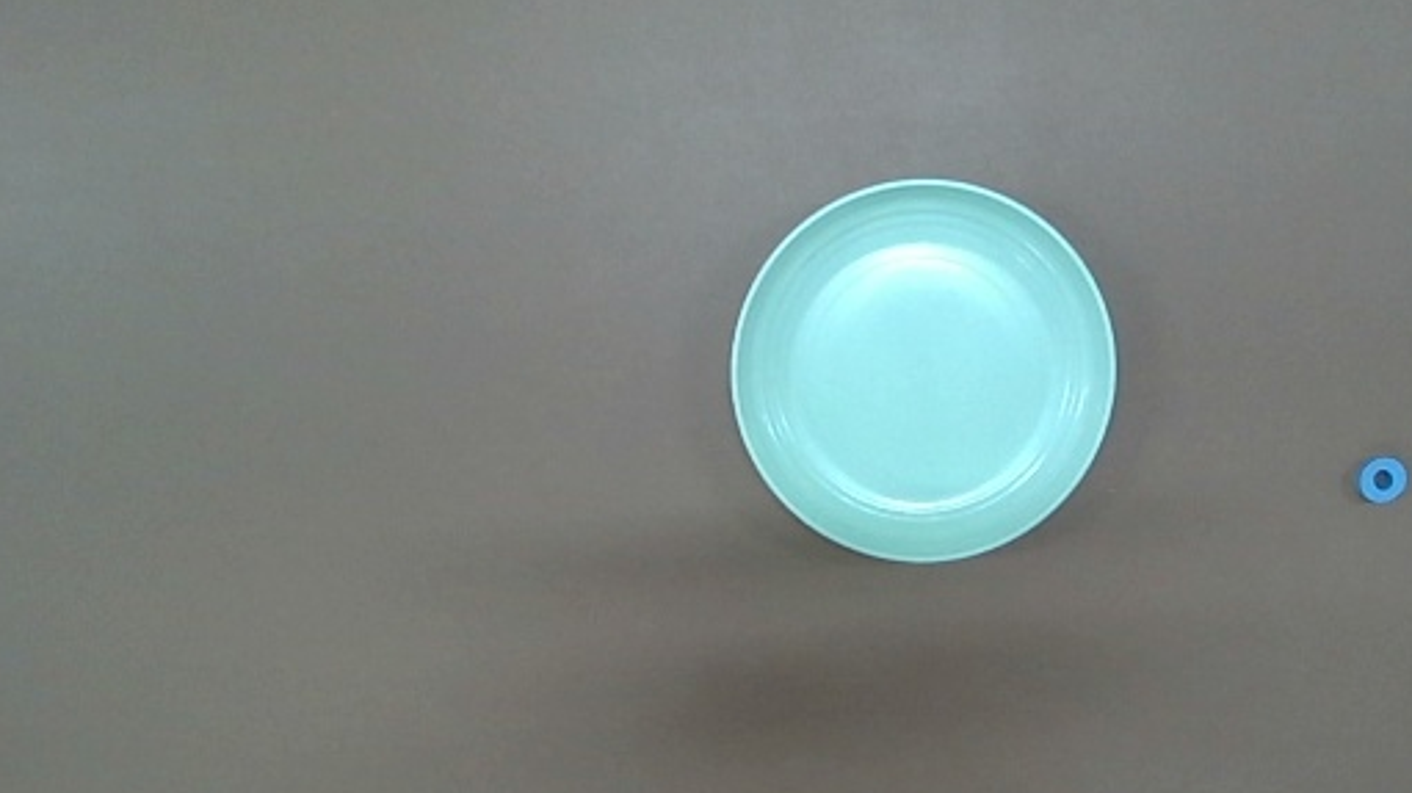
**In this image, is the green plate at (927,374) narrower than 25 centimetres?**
Yes

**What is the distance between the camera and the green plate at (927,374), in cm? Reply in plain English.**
From the lens, the green plate at (927,374) is about 57.1 centimetres away.

